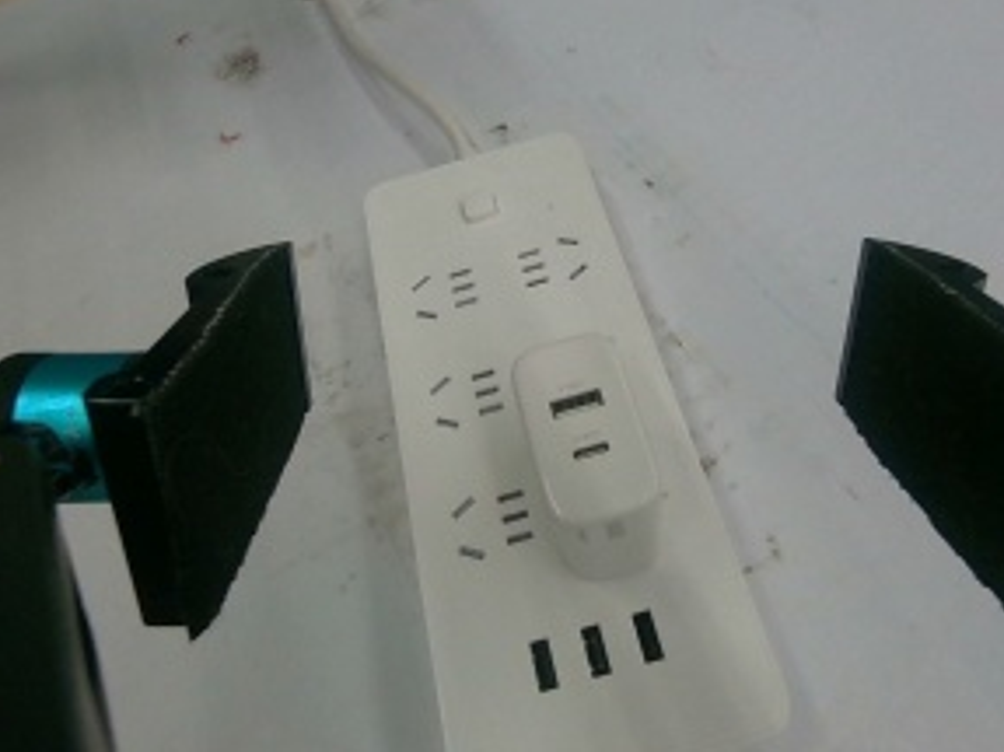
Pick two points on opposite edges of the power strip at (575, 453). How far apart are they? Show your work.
True size ≈ 8.4 cm
Edges: (407, 480), (687, 436)
Size in pixels = √((687 - 407)² + (480 - 436)²) = 283 px
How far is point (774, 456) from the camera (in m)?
0.245
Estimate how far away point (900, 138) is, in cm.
30.3
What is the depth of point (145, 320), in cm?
32.0
